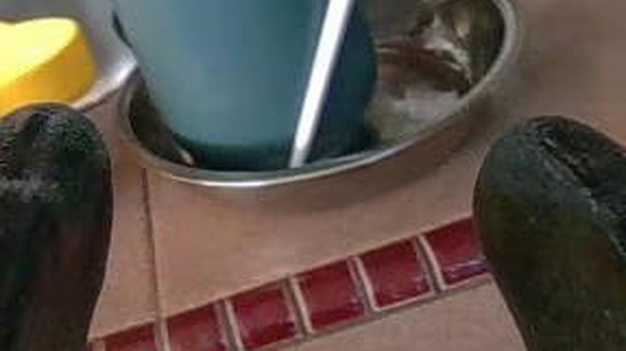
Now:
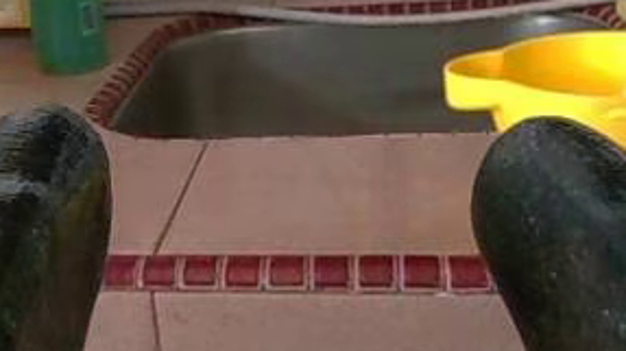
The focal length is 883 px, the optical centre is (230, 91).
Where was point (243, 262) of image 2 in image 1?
out of view
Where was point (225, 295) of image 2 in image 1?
out of view
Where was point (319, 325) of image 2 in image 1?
out of view
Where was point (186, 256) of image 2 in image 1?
out of view
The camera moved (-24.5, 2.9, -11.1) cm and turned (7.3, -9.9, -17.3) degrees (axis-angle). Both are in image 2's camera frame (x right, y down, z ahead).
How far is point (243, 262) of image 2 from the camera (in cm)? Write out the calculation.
In image 1: out of view, so can't triangulate
Estimated depth ≈ 39.8 cm
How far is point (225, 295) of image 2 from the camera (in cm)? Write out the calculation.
In image 1: out of view, so can't triangulate
Estimated depth ≈ 39.2 cm
